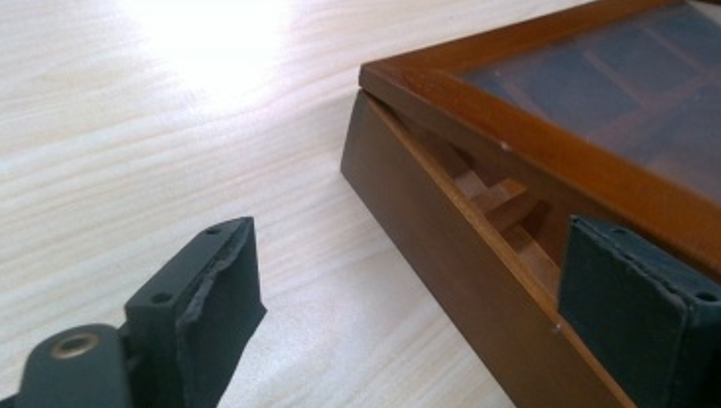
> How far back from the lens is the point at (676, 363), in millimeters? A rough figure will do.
62
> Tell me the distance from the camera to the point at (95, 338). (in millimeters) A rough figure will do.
60
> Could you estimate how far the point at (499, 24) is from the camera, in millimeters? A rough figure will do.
321
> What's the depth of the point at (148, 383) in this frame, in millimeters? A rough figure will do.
63
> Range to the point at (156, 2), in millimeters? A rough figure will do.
258
